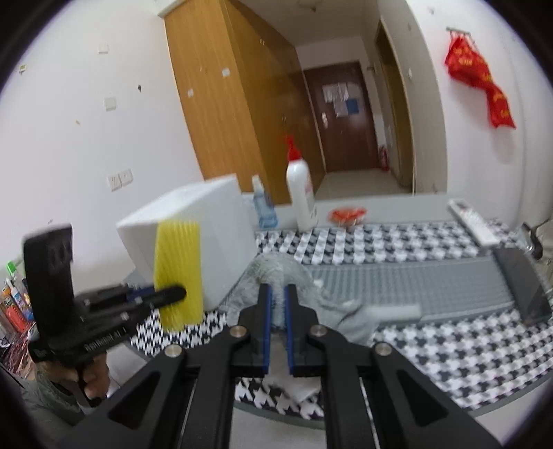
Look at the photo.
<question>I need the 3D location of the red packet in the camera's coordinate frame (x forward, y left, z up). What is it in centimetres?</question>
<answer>(42.8, -14.9, 4.3)</answer>
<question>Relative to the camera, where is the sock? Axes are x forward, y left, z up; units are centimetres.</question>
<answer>(14.1, 0.0, -2.5)</answer>
